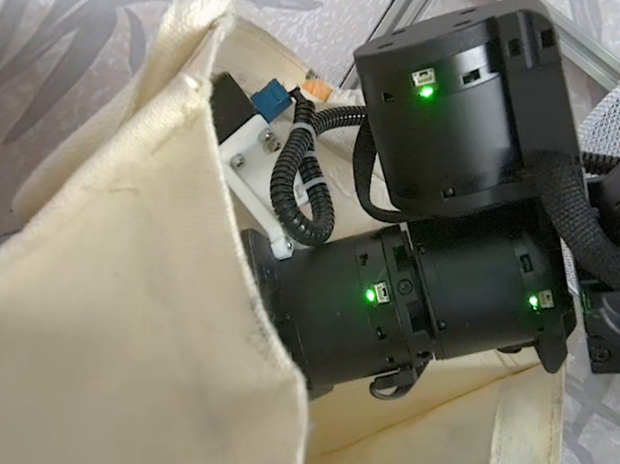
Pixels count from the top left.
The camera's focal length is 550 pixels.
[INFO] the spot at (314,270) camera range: 229 mm
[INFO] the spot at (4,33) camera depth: 382 mm
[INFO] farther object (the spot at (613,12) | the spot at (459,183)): the spot at (613,12)
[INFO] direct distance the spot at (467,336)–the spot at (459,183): 59 mm
